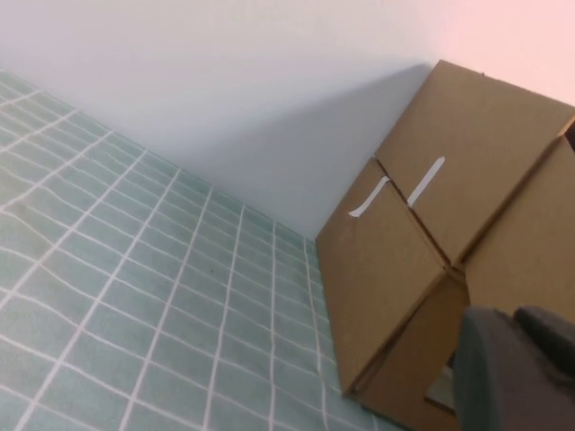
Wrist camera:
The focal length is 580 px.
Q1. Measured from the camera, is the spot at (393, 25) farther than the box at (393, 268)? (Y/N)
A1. Y

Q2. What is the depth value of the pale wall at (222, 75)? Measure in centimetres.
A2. 71.1 cm.

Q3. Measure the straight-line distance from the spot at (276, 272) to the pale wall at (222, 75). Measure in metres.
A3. roughly 0.261 m

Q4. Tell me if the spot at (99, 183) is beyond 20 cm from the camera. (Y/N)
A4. Y

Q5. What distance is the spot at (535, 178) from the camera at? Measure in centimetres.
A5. Roughly 42.7 cm.

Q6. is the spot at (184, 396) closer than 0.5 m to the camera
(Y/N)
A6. Y

